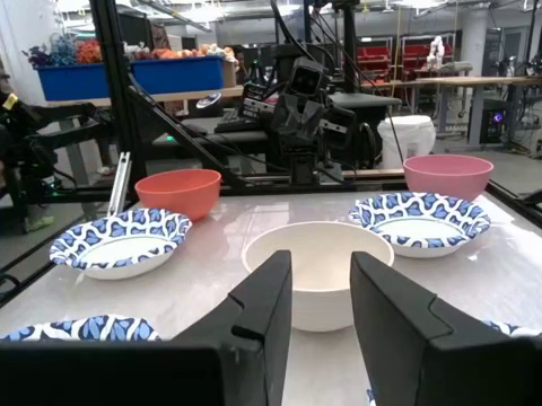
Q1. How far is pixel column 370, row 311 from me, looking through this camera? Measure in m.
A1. Its depth is about 0.081 meters.

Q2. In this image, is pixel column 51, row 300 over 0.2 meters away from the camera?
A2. Yes.

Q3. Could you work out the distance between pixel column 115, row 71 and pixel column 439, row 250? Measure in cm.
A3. The distance is about 67.1 centimeters.

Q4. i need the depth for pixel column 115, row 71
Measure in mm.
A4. It's 728 millimeters away.

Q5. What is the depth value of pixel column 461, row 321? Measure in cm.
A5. About 6.1 centimeters.

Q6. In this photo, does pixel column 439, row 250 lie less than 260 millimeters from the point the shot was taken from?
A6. No.

